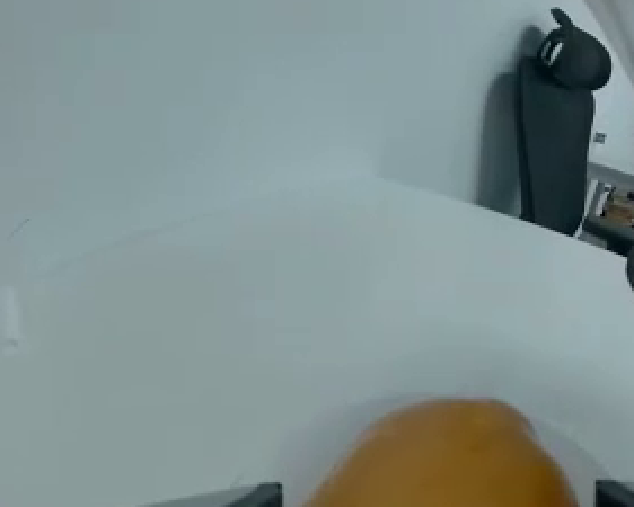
The surface at (468, 276) is at a depth of 10.2 inches.
For the surface at (323, 188) versus the surface at (147, 370), closer to the camera is the surface at (147, 370).
The surface at (307, 366) and the surface at (323, 188) are 12.8 inches apart.
Along the camera's viewing axis, the surface at (307, 366) is 7.3 inches out.
Of the surface at (168, 271) and the surface at (224, 454), the one nearer the lens is the surface at (224, 454).
The 3D distance between the surface at (168, 271) and the surface at (147, 370) comes to 4.5 inches.
The distance of the surface at (224, 454) from the surface at (249, 170) is about 13.2 inches.
